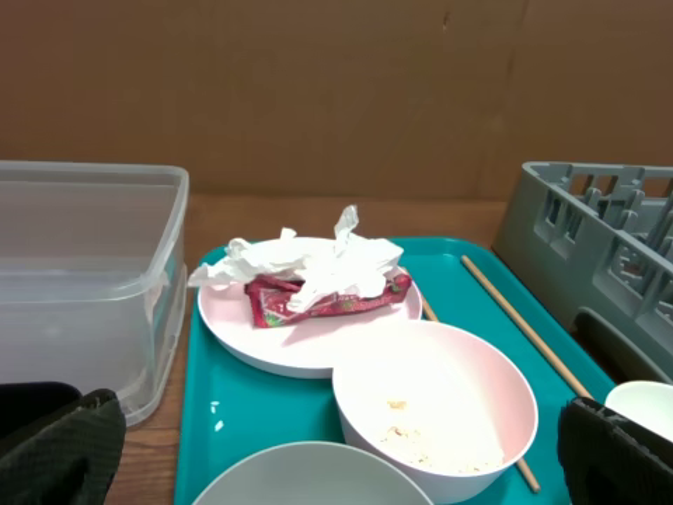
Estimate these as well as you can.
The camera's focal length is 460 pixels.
Q: For the white napkin @ 349,268, what's the left/right correction for the gripper, in mm? No need to be exact.
A: right by 5 mm
Q: Along the approach direction, how far must the gripper still advance to reach the bowl @ 433,393, in mm? No need to be exact.
A: ~171 mm
Q: Teleop check — nudging the hand 100 mm forward, would it still be short of the white napkin @ 349,268? True or false?
A: true
Q: Along the approach axis, how far is the plate @ 296,351 ahead of the jaws, in mm? No need to be exact.
A: ~210 mm
